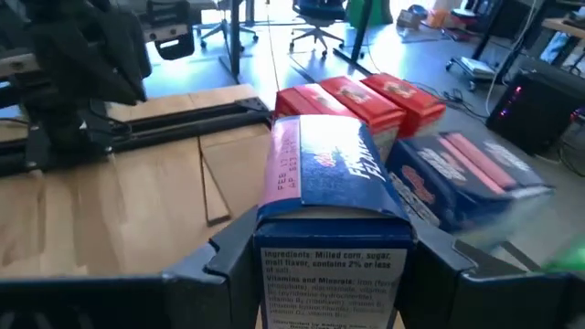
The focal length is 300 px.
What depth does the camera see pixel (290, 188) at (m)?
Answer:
Roughly 0.083 m.
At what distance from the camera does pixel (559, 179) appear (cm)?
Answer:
Maybe 212.5 cm.
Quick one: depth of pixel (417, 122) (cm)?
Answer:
Somewhere near 24.9 cm.
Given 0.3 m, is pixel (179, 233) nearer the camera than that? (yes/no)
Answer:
No
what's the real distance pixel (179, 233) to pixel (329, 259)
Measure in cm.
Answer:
About 41.4 cm, straight-line.
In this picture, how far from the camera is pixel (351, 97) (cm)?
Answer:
Its depth is about 24.8 cm.
